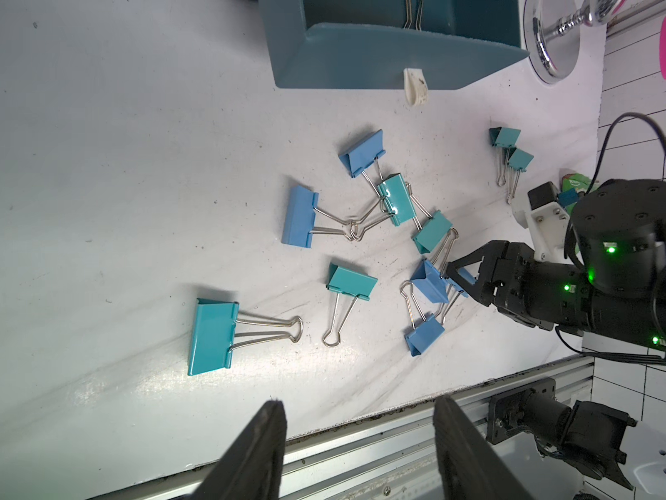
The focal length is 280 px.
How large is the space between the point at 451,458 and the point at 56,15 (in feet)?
1.026

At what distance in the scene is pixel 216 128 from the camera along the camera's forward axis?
0.240 metres

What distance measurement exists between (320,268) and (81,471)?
22.4cm

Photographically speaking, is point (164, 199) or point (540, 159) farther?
point (540, 159)

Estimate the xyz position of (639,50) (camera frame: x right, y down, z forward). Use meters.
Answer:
(0.690, -0.423, 0.585)

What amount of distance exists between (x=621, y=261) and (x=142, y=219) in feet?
1.098

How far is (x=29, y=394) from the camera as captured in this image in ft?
0.649

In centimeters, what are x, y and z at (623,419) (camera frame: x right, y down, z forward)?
(38.8, 21.2, 34.6)

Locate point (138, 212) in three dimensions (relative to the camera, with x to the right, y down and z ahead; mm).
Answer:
(-143, -26, 219)

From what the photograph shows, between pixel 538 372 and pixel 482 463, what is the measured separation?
59.3 cm

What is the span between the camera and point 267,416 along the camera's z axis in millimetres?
79

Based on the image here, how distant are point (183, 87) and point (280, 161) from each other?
8.9cm

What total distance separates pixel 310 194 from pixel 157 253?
5.16 inches

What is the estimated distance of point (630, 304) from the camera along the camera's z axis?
0.576 feet

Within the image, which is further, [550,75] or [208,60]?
[550,75]

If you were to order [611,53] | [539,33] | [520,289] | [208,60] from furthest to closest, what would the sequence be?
[611,53] → [539,33] → [520,289] → [208,60]

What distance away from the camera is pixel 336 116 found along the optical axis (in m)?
0.289

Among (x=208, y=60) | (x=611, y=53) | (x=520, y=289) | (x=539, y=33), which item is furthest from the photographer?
(x=611, y=53)

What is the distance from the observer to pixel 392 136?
12.70 inches

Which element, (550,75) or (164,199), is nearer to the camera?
(164,199)

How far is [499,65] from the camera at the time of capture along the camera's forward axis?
0.703 ft

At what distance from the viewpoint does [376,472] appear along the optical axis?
333 mm

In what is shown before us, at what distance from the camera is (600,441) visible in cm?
34.9
